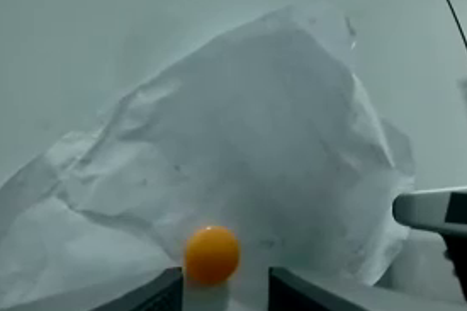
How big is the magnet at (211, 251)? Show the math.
True size ≈ 3.1 cm
Opposite edges: (211, 226), (211, 286)
Size in the image = 286 - 226 = 60 px
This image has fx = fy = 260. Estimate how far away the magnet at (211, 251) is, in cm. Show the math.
Depth = focal length * true size / size in the image = 260 * 3.1 / 60 = 13.4 cm
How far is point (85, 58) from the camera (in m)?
0.122
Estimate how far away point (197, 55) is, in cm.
14.7
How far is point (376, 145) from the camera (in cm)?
19.0
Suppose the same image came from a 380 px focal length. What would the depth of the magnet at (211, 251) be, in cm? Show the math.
Depth = focal length * true size / size in the image = 380 * 3.1 / 60 = 19.6 cm
